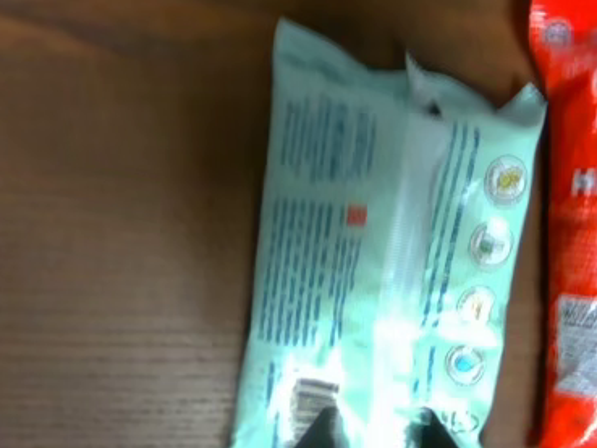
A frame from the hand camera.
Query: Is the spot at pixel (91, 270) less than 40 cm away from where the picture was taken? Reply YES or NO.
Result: YES
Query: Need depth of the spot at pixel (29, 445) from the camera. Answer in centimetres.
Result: It's about 16.5 cm away.
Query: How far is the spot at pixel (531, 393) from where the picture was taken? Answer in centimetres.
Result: I'd say 16.9 cm.
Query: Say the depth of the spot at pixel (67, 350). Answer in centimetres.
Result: Estimated at 16.5 cm.
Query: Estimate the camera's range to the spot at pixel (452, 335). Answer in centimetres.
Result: It's 14.7 cm away.
